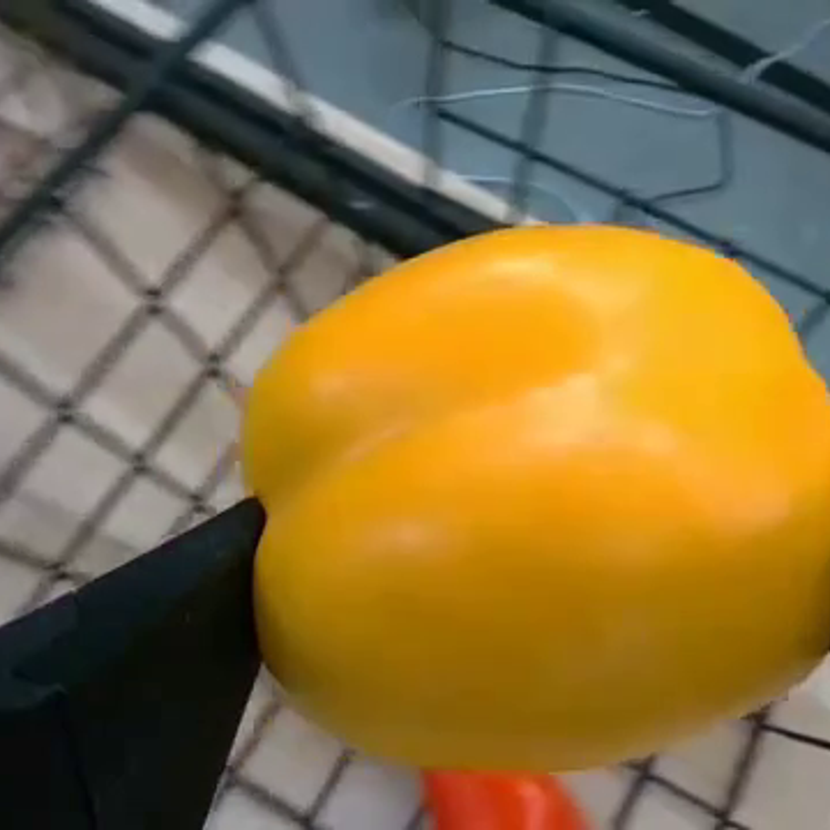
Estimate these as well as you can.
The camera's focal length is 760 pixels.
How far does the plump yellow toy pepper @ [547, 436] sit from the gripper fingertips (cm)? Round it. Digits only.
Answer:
3
